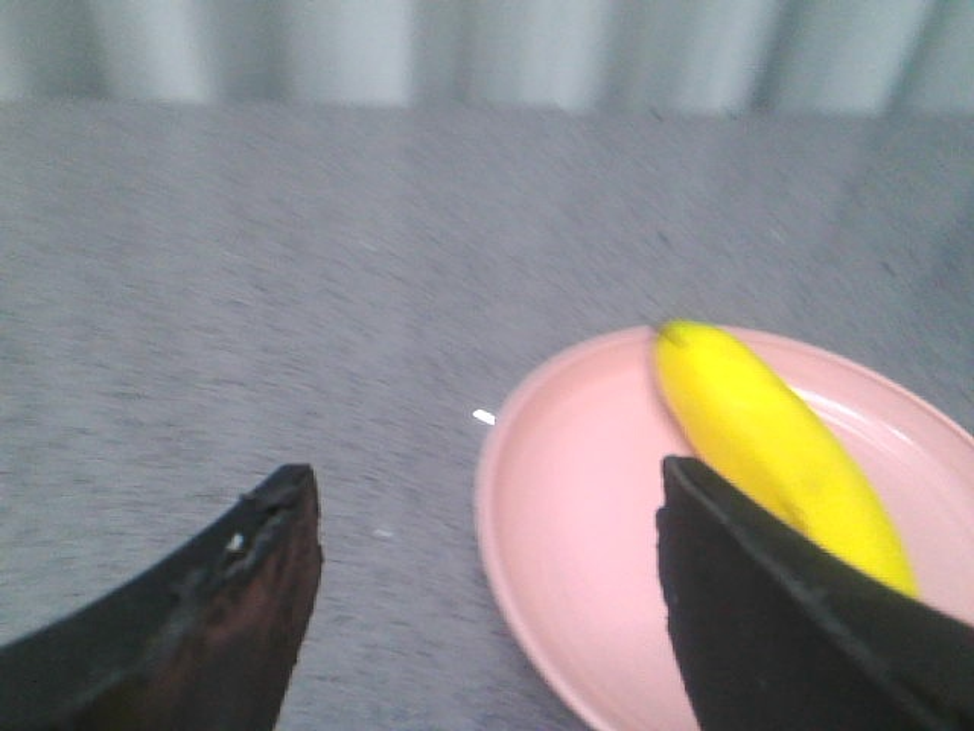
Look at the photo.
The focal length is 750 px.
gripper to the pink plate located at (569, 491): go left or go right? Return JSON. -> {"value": "right"}
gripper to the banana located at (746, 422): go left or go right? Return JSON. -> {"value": "right"}
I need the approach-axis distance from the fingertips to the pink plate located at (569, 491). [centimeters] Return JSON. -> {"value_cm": 15.4}
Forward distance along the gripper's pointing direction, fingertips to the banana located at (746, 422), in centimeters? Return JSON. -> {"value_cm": 14.6}
